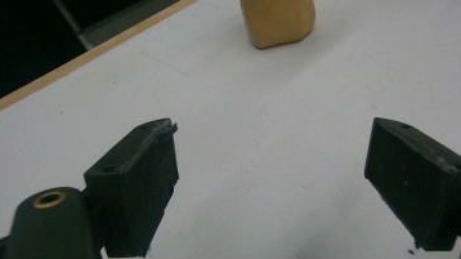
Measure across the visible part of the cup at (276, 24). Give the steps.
True span ≈ 8.0 cm
Edge pixels: (245, 24), (313, 24)
Span in the image = 313 − 245 = 68 px
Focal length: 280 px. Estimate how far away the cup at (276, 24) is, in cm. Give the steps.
Depth = focal length × true span ÷ span in the image = 280 × 8.0 ÷ 68 = 32.9 cm
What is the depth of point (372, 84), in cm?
26.5
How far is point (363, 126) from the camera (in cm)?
23.5
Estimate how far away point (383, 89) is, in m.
0.257
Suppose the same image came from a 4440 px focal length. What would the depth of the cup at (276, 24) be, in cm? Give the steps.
Depth = focal length × true span ÷ span in the image = 4440 × 8.0 ÷ 68 = 522.4 cm
